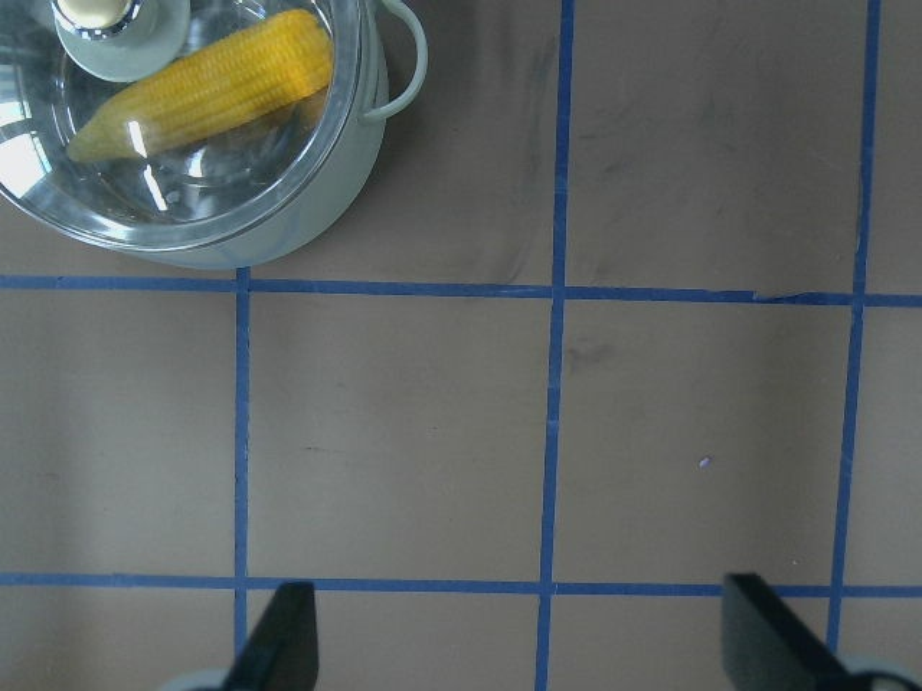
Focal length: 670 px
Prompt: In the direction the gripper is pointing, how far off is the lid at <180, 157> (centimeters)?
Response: 28.3

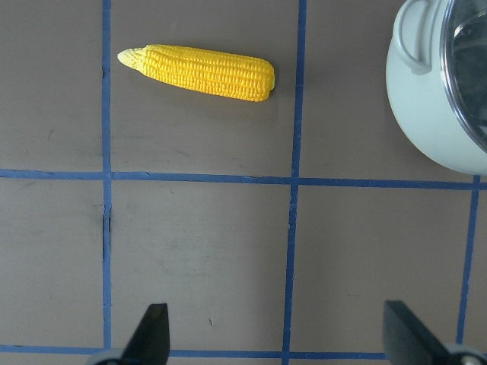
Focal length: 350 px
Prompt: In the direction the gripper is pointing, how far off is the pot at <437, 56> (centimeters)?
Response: 17.7

